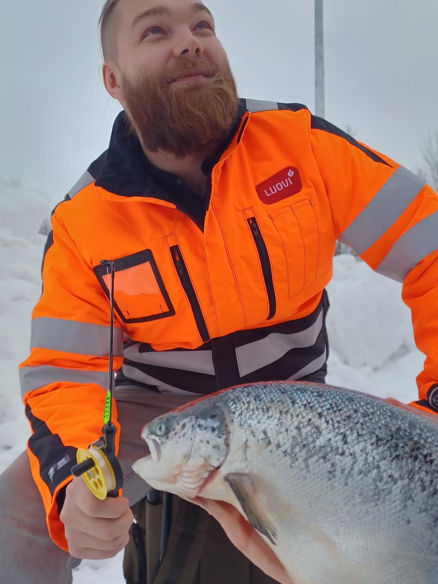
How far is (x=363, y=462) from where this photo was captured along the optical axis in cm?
91

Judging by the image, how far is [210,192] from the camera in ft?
5.09

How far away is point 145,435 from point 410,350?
4482mm

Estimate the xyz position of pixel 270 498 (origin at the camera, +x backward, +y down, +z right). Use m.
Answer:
(-0.95, 0.39, 0.10)

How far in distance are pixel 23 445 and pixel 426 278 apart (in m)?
2.40

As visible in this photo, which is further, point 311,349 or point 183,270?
point 311,349

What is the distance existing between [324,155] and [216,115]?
38 cm

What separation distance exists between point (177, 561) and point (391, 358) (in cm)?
381

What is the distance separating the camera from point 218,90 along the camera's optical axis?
5.42ft

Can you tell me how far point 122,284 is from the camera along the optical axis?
1524mm

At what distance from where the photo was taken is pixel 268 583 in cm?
148

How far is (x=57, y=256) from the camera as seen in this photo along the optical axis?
159 cm

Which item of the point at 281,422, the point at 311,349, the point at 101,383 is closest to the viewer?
the point at 281,422

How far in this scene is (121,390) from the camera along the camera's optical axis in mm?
1766

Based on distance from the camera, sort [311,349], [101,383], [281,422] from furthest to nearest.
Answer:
[311,349], [101,383], [281,422]

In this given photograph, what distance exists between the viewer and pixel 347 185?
163 cm

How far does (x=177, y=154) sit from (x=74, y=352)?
2.51 feet

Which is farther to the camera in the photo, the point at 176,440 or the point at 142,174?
the point at 142,174

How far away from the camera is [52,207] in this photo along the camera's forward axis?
5.40 meters

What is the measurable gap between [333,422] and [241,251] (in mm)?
696

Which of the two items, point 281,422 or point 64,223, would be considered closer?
point 281,422

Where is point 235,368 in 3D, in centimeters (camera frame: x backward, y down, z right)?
(-160, 25, 5)

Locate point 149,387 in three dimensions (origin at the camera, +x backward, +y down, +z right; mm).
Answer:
(-1750, 342, -251)
